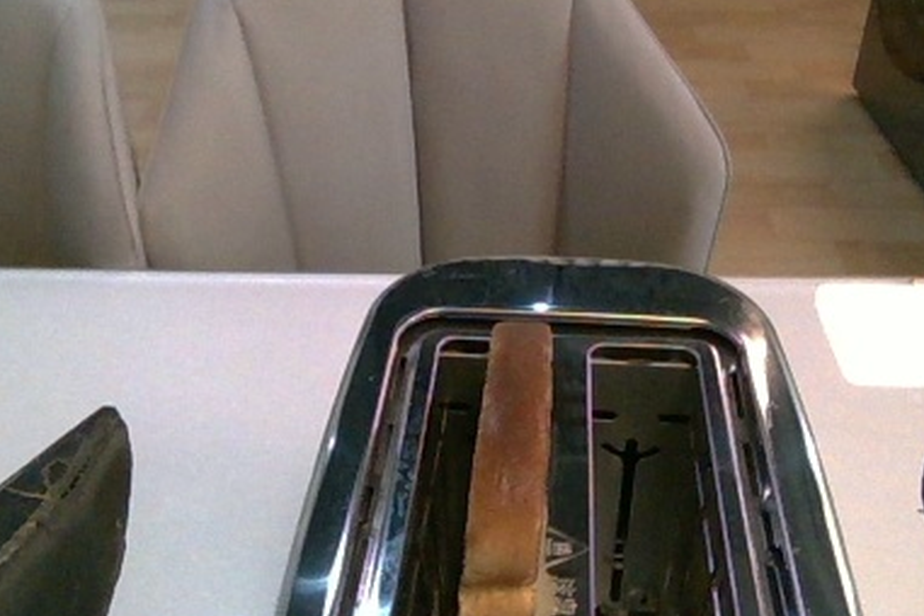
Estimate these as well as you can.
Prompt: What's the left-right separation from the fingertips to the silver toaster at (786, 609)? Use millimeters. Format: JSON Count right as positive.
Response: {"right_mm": 82}

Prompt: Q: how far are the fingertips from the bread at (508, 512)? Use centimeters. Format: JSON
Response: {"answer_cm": 15.1}

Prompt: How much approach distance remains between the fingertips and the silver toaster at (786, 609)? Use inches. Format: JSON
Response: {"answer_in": 3.7}

